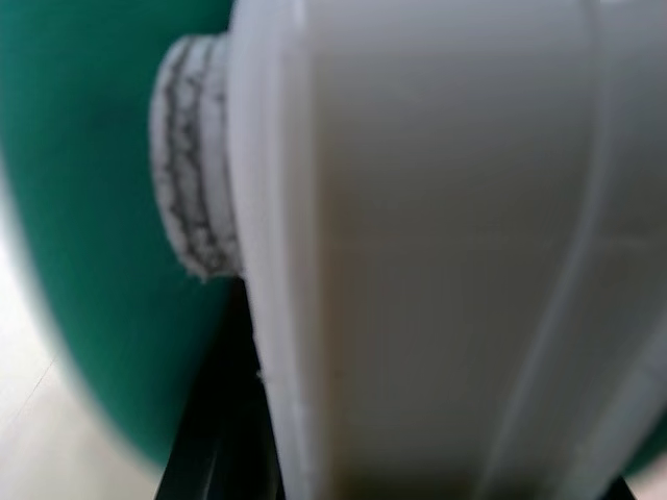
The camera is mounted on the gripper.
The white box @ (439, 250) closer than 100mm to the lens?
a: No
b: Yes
b
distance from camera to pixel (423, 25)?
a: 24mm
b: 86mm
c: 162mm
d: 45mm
d
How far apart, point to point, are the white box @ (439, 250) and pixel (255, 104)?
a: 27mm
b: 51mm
a
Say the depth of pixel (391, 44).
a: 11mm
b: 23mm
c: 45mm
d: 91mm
c
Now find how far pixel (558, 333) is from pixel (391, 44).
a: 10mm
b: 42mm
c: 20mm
b
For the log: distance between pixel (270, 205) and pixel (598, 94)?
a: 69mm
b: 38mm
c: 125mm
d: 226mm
b
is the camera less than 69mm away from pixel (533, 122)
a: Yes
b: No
a
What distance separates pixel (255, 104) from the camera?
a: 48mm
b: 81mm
a
